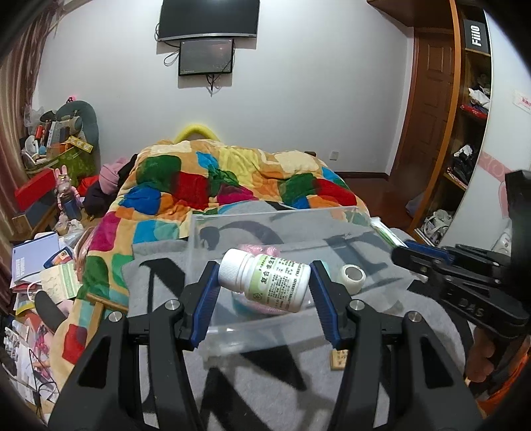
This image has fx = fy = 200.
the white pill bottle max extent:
52 mm
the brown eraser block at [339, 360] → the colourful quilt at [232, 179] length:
714 mm
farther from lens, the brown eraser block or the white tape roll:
the white tape roll
